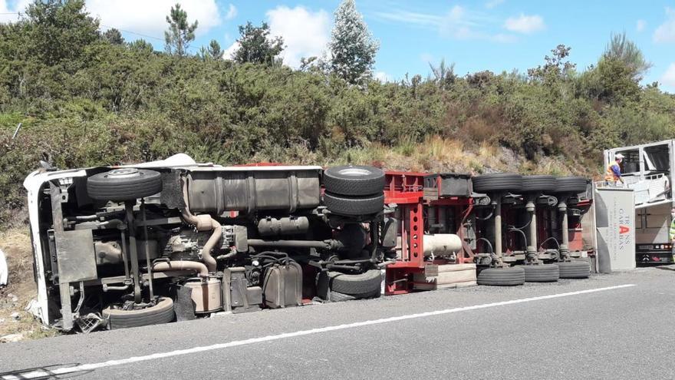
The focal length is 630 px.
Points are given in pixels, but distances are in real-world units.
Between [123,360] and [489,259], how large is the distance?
7220 millimetres

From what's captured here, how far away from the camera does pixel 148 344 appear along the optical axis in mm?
6070

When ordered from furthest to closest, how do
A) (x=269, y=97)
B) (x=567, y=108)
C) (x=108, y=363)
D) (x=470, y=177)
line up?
(x=567, y=108)
(x=269, y=97)
(x=470, y=177)
(x=108, y=363)

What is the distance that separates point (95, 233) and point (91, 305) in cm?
91

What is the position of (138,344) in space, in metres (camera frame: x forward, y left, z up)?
(6.08, 1.91, -1.48)

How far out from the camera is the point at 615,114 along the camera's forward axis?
98.1 ft

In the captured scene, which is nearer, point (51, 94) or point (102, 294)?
point (102, 294)

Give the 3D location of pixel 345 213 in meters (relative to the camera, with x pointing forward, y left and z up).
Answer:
(8.81, -0.11, -0.33)

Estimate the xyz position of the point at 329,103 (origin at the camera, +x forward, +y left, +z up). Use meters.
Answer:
(18.17, 0.23, 2.49)

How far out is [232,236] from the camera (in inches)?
328

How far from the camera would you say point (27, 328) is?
24.9 ft

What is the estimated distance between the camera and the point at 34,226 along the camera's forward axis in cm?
742

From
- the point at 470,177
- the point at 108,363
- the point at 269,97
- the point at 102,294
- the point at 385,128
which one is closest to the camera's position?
the point at 108,363

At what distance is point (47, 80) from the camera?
18484 mm

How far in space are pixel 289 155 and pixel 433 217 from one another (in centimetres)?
679

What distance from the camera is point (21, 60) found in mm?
19906

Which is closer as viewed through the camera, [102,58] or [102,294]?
[102,294]

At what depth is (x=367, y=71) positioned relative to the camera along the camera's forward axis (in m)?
29.6

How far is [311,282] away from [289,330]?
2.72m

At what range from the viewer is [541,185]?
38.1 feet

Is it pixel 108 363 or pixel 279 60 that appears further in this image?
pixel 279 60

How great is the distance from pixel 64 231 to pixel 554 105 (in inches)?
930

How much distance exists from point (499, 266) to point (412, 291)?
174 centimetres
